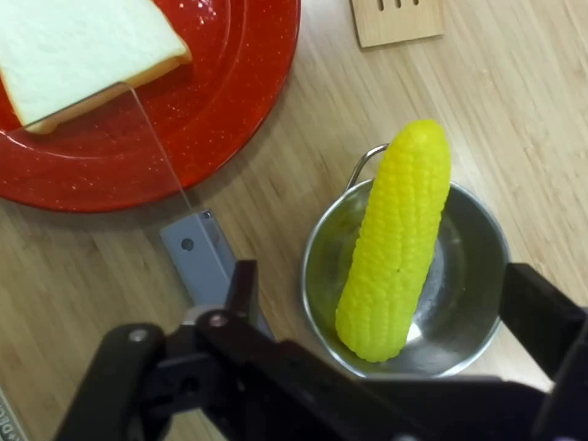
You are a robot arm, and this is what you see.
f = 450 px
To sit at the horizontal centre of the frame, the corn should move left.
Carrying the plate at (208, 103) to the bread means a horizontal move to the left in the frame.
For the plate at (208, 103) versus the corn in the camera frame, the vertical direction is up.
